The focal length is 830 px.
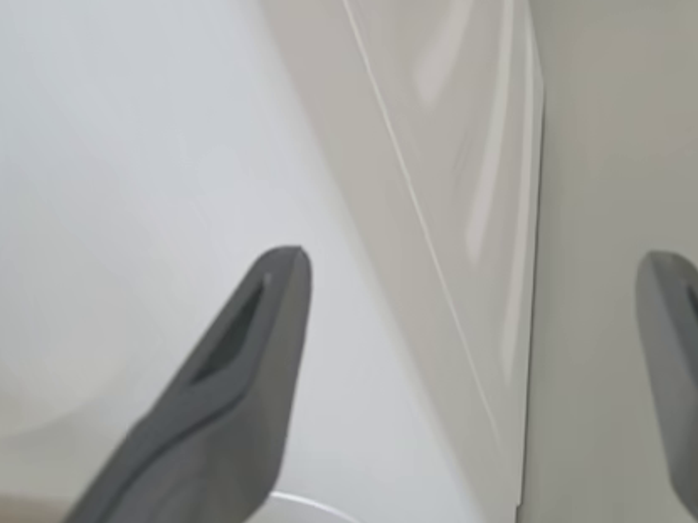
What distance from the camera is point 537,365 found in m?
0.478

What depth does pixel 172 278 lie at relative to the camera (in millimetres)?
260

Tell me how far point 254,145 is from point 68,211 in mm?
68

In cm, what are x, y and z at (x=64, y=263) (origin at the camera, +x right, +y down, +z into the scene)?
(-8.5, 0.0, 26.6)

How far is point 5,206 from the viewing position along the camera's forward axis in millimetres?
252

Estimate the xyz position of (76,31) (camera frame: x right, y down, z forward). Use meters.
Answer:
(-0.064, -0.055, 0.197)

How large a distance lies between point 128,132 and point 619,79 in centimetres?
50.7

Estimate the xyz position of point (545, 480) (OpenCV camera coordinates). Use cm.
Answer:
(10.4, 11.2, 43.4)

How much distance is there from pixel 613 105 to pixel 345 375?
421 mm

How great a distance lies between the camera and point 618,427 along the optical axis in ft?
1.437

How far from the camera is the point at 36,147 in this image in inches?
9.06

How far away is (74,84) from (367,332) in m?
0.112

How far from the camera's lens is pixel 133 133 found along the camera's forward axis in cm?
21.8

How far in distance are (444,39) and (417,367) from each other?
0.139 metres

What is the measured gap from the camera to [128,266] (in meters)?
0.261

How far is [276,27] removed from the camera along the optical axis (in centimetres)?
19.3

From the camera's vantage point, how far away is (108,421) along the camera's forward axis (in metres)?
0.333

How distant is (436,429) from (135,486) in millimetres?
234
